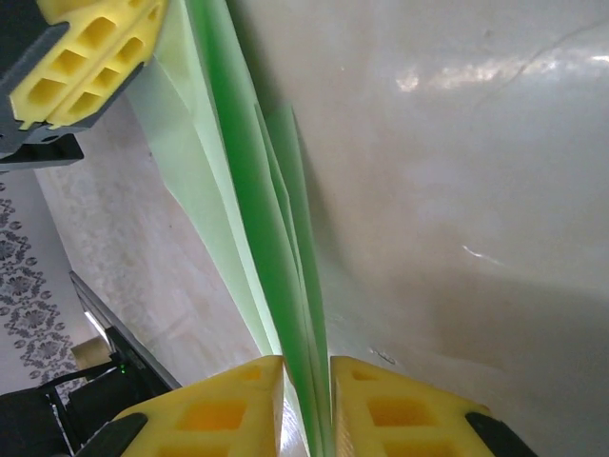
### you're the gripper. is the pale-green paper sheet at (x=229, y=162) less than 5 inches from your fingertips?
Yes.

